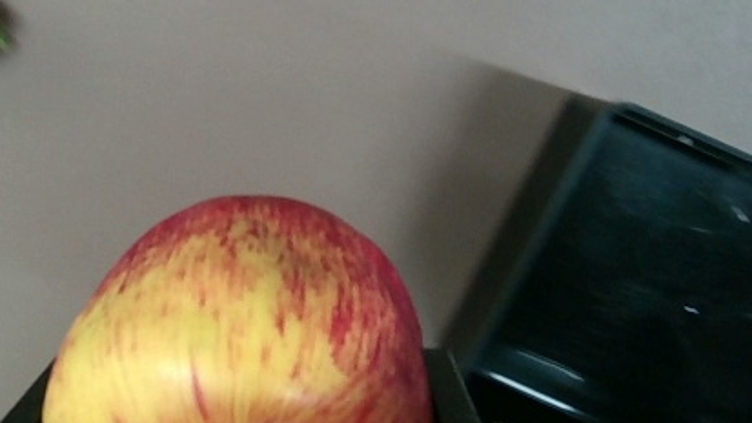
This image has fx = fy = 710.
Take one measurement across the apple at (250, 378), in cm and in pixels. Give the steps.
Actual span ≈ 6.5 cm
Opposite edges: (51, 378), (426, 378)
Apparent span = 426 - 51 = 375 px
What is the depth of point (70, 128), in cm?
51.0
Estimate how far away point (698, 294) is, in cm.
51.6
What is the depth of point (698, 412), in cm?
54.0
